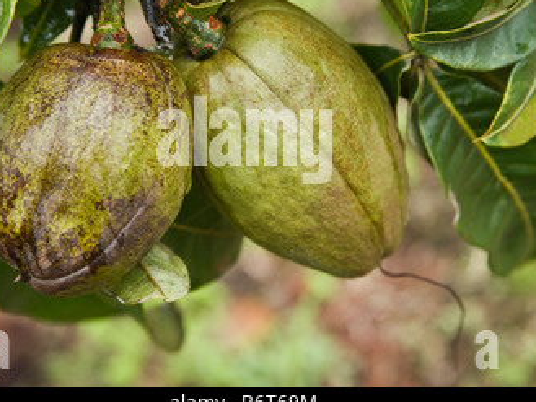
Prompt: How long is the green fruit at [297, 87] in reality (centimetres)?
Response: 11.8

Prompt: i need the depth for the green leaf at [500, 178]
(in centimetres)
Response: 54.7

Prompt: Tell me if the green fruit at [297, 87] would slide into a 10 centimeters opening without touching the sides.
Response: yes

Prompt: From where this photo was taken, how far away is the green fruit at [297, 87] (centimetres)?
Response: 47.5

Prompt: Using depth, how far is the green leaf at [500, 178] from the green fruit at [297, 87] (centimetres)?
Response: 12.4

